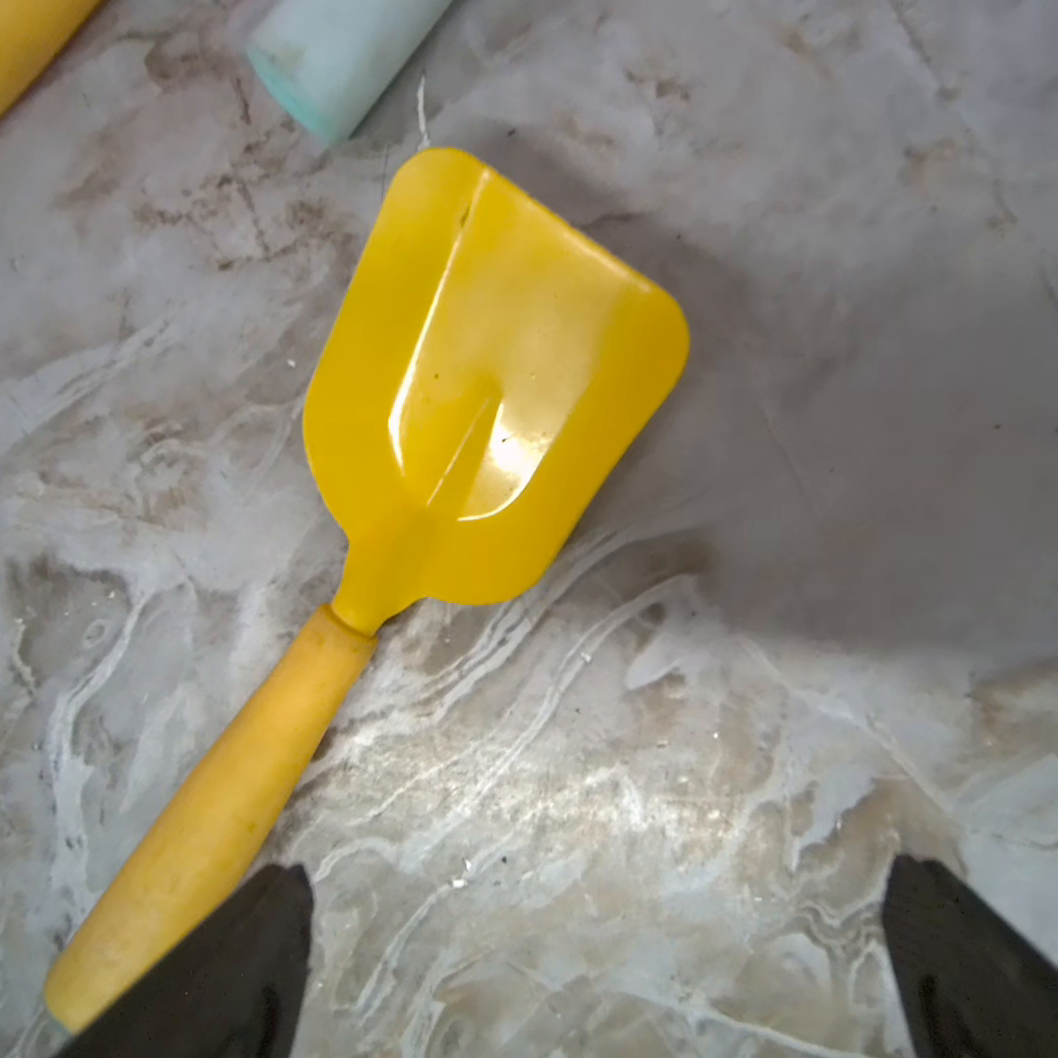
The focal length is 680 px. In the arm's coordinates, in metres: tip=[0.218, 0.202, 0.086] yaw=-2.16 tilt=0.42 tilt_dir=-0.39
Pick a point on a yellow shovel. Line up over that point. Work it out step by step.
Yellow shovel: pixel (499, 367)
Where the gripper would land: (635, 706)
Error right in the image ≈ -0.031 m
Error up in the image ≈ 0.078 m
Image right, in the arm's axes = (cos(yaw), sin(yaw)) = (cos(-2.16), sin(-2.16)) = (-0.556, -0.831)
Image up, in the arm's axes = (-sin(yaw), cos(yaw)) = (0.831, -0.556)
Move = error right × image right + error up × image up = -0.031 × (-0.556, -0.831) + 0.078 × (0.831, -0.556) = (0.082, -0.018) m
Goal = tip + move = (0.218, 0.202) + (0.082, -0.018) = (0.300, 0.184) m
Length of the move = √(0.082² + (-0.018)²) = 0.084 m
Lined up before the move (within 0.02 m)? 0.084 ≥ 0.02, so no
